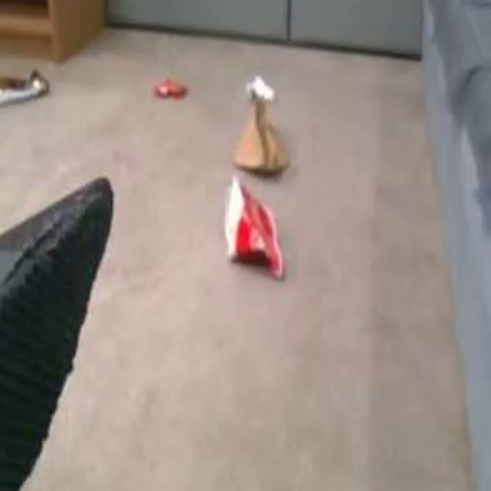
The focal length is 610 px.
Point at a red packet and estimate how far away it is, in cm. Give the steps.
Location: (251, 233)
Endpoints: (225, 233), (274, 225)
Size in the image = sqrt((274 - 225)^2 + (233 - 225)^2) = 50 px
Physical size ≈ 7.5 cm
Depth = focal length * physical size / size in the image = 610 * 7.5 / 50 = 91.5 cm
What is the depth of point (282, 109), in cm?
139.8
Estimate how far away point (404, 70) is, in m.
1.691
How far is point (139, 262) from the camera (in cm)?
85.4
